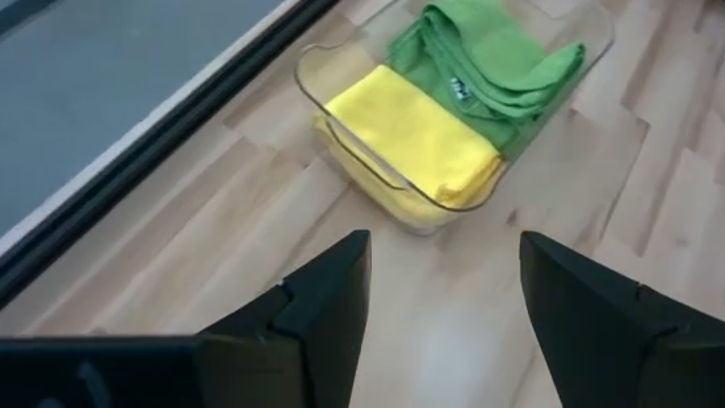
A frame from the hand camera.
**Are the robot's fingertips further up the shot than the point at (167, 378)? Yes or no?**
Yes.

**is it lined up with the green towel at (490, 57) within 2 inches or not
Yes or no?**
No

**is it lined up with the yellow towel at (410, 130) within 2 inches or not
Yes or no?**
Yes

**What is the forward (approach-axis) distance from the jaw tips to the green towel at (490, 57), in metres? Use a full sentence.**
The forward offset of the green towel at (490, 57) from the gripper's fingertips along the tool axis is 0.32 metres.

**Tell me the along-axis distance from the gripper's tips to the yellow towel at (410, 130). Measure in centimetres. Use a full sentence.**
The fingertips would draw even with the yellow towel at (410, 130) after a forward move of 27 centimetres.

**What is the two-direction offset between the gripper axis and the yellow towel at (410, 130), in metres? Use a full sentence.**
To center the yellow towel at (410, 130) on the tool axis, the gripper moves 0.01 metres left and 0.04 metres down.

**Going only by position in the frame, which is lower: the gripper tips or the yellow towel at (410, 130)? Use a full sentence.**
The gripper tips are lower in the frame.

